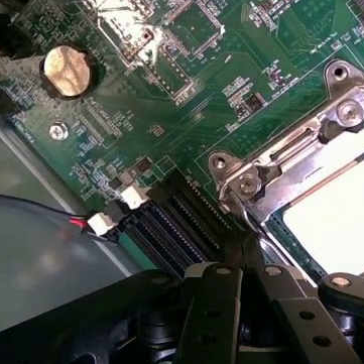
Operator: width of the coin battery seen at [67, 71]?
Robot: 21 millimeters
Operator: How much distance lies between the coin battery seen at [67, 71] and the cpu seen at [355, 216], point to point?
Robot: 123 millimeters
